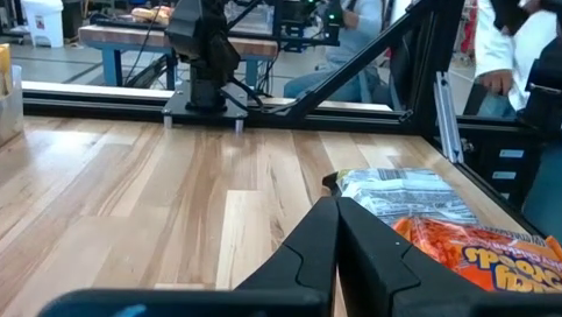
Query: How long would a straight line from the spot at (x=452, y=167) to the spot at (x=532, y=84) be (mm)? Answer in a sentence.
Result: distance from the spot at (x=452, y=167) to the spot at (x=532, y=84) is roughly 276 millimetres
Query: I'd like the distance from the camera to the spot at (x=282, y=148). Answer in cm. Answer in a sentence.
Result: The spot at (x=282, y=148) sits 54.1 centimetres from the camera.
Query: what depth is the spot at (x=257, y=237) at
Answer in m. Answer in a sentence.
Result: Relative to the camera, the spot at (x=257, y=237) sits at a depth of 0.345 metres.
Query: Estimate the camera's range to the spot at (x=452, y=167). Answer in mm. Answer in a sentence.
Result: From where the picture was taken, the spot at (x=452, y=167) is about 524 millimetres away.
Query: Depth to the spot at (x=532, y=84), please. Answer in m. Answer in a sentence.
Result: The spot at (x=532, y=84) lies at roughly 0.640 metres from the camera.
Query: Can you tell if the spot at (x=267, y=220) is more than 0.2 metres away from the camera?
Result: yes
